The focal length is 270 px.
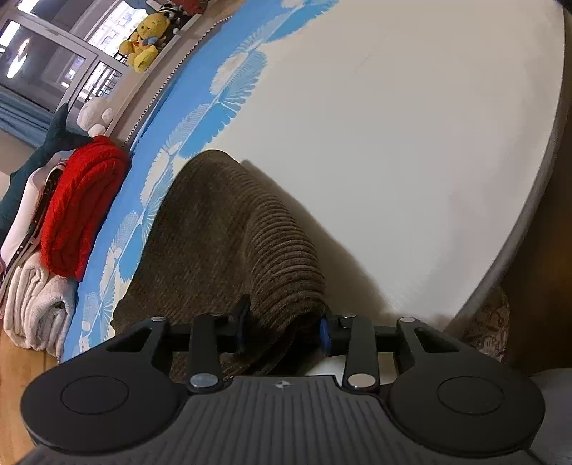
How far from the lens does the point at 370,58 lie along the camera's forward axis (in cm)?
22.7

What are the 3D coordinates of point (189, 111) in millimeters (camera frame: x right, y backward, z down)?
(-232, -575, -317)

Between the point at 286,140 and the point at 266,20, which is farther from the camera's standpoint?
the point at 266,20

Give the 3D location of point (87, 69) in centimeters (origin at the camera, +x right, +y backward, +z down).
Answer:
(-153.5, -133.3, -133.9)

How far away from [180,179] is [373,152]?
7.22 inches

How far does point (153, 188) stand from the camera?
0.53 meters

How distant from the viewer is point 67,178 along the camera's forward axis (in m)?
0.74

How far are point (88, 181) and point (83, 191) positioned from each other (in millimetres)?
44

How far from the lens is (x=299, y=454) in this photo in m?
0.04

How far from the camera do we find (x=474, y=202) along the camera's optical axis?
0.428ft

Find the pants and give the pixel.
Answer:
(214, 233)

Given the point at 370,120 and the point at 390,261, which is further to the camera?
the point at 370,120

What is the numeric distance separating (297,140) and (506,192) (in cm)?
19.6

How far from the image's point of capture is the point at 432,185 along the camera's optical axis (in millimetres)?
152

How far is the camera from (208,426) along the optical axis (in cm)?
4.2

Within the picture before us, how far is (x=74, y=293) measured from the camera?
2.965 ft

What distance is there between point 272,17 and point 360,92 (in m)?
0.52
